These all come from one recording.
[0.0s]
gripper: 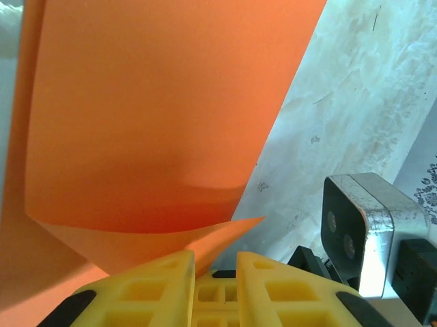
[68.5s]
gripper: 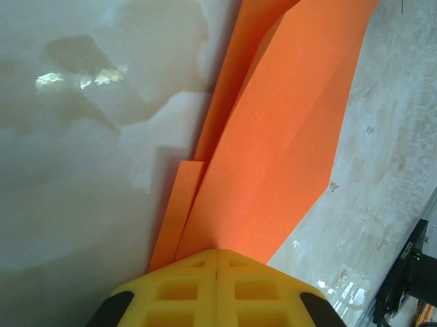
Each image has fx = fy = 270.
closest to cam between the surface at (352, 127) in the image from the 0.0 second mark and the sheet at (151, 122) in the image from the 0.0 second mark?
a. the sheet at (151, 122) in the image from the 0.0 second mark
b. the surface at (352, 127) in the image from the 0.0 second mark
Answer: a
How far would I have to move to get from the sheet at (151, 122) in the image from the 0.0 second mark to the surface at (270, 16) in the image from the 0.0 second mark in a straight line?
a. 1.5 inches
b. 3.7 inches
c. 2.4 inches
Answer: c
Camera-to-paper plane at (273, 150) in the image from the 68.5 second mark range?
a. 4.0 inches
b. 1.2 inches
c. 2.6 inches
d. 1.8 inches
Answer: a
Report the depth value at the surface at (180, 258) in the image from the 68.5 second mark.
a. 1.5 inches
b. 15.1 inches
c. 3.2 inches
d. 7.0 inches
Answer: c
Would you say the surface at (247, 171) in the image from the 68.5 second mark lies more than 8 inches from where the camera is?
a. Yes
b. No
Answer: b
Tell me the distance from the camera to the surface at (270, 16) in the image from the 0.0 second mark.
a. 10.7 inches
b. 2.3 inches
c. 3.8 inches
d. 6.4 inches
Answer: c
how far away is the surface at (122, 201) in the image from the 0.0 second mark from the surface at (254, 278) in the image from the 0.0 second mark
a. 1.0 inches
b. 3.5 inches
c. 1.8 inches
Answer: c
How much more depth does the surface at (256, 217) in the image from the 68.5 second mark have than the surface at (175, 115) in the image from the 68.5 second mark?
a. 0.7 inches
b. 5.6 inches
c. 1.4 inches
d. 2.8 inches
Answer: c
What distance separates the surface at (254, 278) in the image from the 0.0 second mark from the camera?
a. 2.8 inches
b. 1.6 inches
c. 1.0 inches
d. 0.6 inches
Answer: a
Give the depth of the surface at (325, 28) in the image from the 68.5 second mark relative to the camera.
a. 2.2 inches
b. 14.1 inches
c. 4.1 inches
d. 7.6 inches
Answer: c
